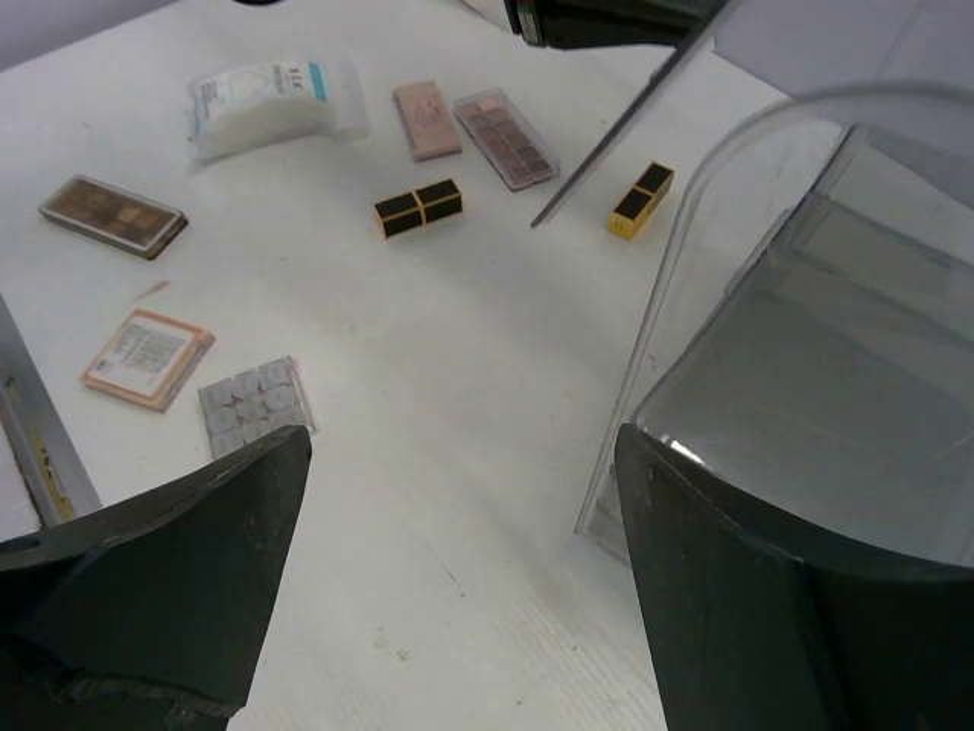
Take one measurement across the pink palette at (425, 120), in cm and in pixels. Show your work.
True span: about 4.6 cm
Endpoints: (404, 128), (449, 112)
Apparent span = sqrt((449 - 404)^2 + (128 - 112)^2) = 48 px
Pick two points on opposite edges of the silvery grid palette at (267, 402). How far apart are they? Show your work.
True span: about 7.2 cm
Endpoints: (203, 420), (303, 393)
Apparent span = sqrt((303 - 203)^2 + (420 - 393)^2) = 104 px
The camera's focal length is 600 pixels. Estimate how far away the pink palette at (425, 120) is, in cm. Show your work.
Distance from the camera = focal length * true span / apparent span = 600 * 4.6 / 48 = 57.5 cm
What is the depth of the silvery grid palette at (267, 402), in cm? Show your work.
Distance from the camera = focal length * true span / apparent span = 600 * 7.2 / 104 = 41.5 cm
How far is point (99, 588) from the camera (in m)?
0.069
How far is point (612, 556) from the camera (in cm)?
37.3
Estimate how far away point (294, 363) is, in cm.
45.2
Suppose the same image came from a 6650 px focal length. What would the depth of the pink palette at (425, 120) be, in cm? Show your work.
Distance from the camera = focal length * true span / apparent span = 6650 * 4.6 / 48 = 637.3 cm
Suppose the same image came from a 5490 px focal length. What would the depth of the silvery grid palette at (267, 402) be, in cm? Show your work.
Distance from the camera = focal length * true span / apparent span = 5490 * 7.2 / 104 = 380.1 cm
